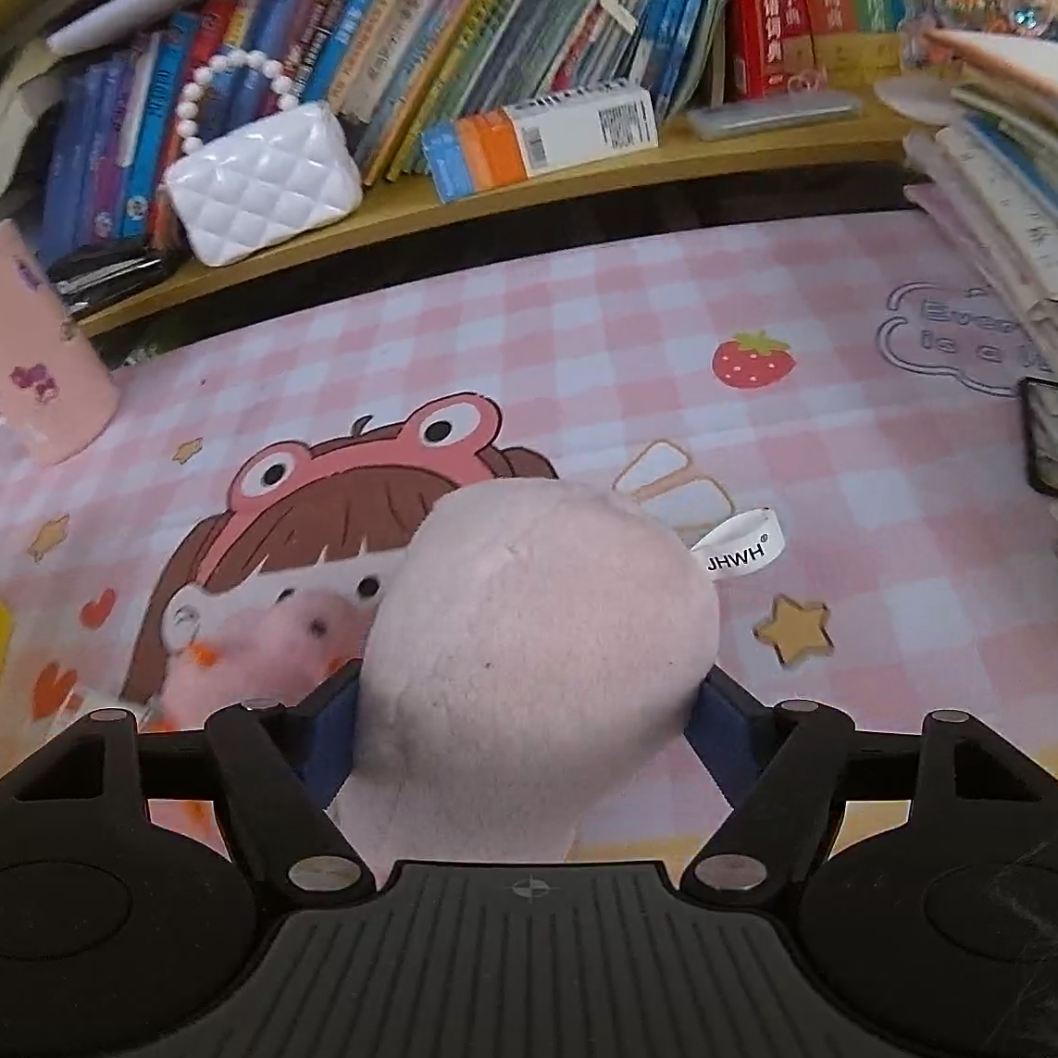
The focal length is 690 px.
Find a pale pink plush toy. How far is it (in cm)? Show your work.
Position in the image: (542, 634)
Endpoints: (372, 624), (650, 758)
Apparent size = sqrt((650 - 372)^2 + (758 - 624)^2) = 309 px
True size ≈ 5.5 cm
Distance = focal length * true size / apparent size = 690 * 5.5 / 309 = 12.3 cm
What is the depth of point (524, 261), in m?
0.40
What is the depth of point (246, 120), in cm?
39.6
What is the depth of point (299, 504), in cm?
30.0
